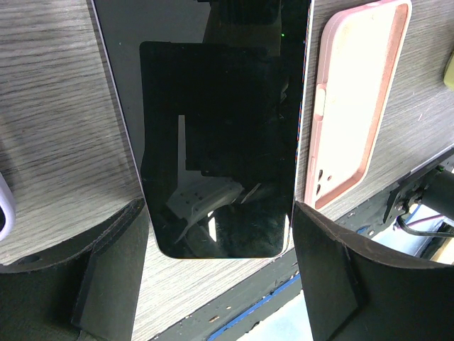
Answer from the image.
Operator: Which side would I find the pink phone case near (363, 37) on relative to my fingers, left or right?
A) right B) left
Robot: A) right
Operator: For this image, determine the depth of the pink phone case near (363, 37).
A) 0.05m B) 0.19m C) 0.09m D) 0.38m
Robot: B) 0.19m
